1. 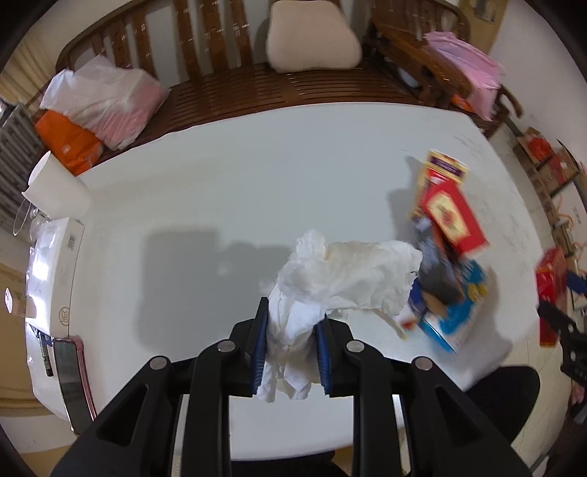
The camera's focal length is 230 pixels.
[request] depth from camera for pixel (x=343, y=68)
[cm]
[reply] ~74.2 cm
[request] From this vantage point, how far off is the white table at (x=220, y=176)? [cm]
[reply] ~27.4 cm
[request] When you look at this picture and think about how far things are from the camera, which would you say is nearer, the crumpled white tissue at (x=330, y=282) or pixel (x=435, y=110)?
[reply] the crumpled white tissue at (x=330, y=282)
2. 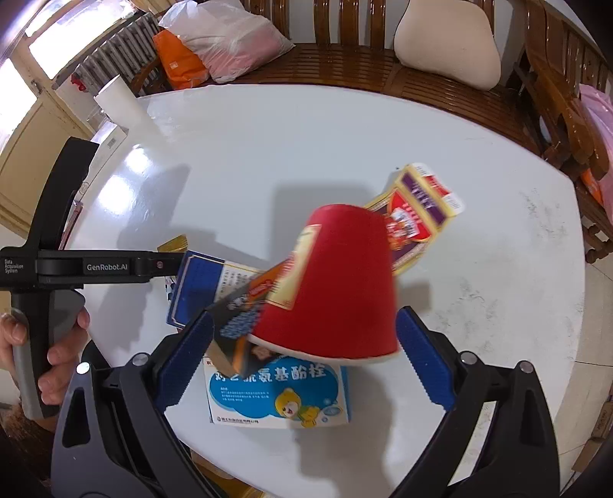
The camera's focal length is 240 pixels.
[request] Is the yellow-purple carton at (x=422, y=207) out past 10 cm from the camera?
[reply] yes
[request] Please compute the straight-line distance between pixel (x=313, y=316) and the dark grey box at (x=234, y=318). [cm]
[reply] ~5.6 cm
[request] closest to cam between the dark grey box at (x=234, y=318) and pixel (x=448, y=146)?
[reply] the dark grey box at (x=234, y=318)
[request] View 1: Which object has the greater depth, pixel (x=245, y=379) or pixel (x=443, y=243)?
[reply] pixel (x=443, y=243)
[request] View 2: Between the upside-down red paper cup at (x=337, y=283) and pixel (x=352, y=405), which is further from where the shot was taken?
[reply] pixel (x=352, y=405)
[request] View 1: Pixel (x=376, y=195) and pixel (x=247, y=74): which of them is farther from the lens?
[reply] pixel (x=247, y=74)
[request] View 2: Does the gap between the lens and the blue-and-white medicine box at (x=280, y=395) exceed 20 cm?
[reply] no
